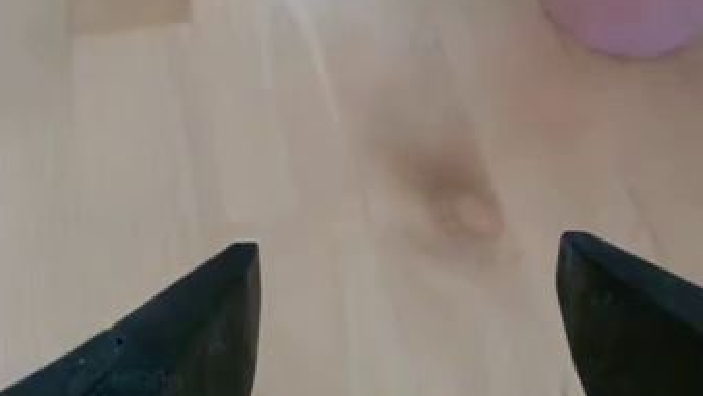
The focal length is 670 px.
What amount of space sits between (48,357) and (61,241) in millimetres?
37

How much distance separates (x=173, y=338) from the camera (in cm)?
7.3

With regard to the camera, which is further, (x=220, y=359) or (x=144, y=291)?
(x=144, y=291)

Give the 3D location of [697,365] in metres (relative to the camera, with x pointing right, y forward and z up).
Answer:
(0.036, 0.071, -0.018)

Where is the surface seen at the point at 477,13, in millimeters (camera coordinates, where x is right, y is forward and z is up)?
(52, 273, 76)

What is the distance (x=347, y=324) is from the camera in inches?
8.38

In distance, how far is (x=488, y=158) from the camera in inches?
9.58

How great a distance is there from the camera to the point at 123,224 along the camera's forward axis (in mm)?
222

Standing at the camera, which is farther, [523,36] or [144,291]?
[523,36]

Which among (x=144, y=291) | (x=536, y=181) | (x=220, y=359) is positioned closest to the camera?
(x=220, y=359)

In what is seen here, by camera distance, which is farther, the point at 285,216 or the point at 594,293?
the point at 285,216

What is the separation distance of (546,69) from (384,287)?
0.368 ft

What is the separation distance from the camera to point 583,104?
0.843 feet

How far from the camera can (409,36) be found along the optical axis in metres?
0.27

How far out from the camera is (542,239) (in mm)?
231

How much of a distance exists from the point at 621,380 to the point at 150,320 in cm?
5.8

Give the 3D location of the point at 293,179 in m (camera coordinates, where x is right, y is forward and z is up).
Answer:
(-0.020, 0.233, 0.007)

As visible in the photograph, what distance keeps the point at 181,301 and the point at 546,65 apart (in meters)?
0.21

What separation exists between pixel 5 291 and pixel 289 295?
89 mm

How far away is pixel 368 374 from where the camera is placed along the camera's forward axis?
0.678 feet

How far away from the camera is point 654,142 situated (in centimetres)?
25.2

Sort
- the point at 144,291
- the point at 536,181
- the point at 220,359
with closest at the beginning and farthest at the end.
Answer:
the point at 220,359 < the point at 144,291 < the point at 536,181

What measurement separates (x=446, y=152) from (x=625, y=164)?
0.217 ft
